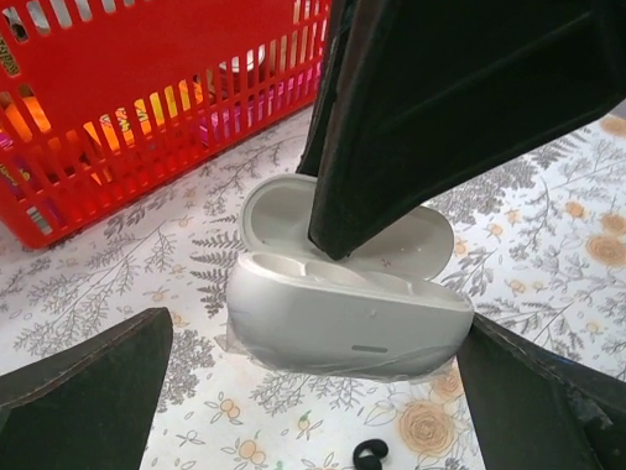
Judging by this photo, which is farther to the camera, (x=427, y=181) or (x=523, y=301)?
(x=523, y=301)

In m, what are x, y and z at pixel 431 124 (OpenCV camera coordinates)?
(0.028, -0.026, 0.115)

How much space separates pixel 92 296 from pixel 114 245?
0.058 meters

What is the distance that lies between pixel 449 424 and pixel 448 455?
2.3 centimetres

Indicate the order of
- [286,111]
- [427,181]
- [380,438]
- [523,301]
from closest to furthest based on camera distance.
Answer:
[427,181]
[380,438]
[523,301]
[286,111]

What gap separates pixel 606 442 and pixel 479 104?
76mm

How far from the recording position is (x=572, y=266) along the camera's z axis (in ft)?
1.451

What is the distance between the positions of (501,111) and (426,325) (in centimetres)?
5.4

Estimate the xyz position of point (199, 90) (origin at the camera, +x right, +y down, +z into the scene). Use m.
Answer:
(-0.110, -0.139, 0.478)

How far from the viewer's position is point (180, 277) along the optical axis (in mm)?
432

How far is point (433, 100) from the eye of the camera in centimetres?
11.0

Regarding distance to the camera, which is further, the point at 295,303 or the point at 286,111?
the point at 286,111

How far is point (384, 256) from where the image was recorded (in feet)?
0.467

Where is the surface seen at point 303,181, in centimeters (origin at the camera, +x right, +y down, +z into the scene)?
(-0.2, -1.4, 12.5)

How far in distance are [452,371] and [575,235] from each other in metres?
0.206

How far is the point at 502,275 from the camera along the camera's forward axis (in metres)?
0.435

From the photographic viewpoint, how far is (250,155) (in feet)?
1.795

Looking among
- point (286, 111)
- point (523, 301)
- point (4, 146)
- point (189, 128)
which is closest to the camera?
point (4, 146)

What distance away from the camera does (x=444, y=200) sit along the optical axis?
1.641 ft

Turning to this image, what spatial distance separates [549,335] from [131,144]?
402 millimetres

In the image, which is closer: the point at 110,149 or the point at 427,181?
the point at 427,181

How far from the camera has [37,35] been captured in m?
0.331

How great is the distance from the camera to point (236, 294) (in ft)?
0.355
